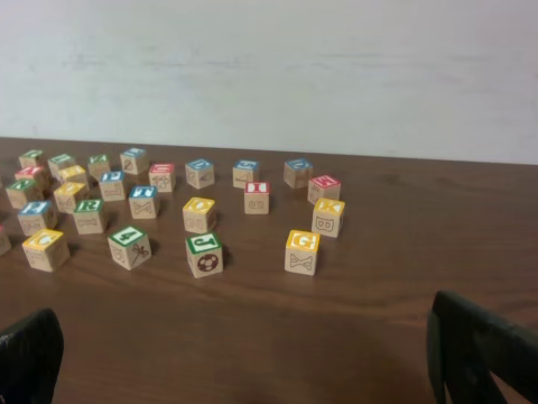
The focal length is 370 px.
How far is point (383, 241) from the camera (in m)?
0.399
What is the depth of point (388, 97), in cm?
54.5
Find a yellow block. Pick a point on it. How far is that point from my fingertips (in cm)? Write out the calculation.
Where the fingertips would meet: at (234, 334), depth ≈ 9.5 cm
Yellow block: at (302, 240), depth ≈ 35.5 cm
Ahead = object depth - fingertip depth = 35.5 - 9.5 = 26.0 cm
Right of the fingertips ≈ 6.5 cm
Down from the fingertips ≈ 0.4 cm
Straight-line distance = √(ahead² + right² + down²) = √(26.0² + 6.5² + 0.4²) = 26.8 cm
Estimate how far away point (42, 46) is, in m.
0.618
